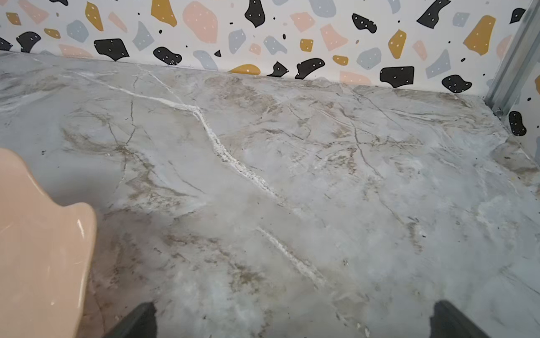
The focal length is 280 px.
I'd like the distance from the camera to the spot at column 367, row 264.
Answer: 0.214 m
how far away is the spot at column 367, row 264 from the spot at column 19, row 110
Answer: 0.430 m
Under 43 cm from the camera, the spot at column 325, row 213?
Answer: Yes
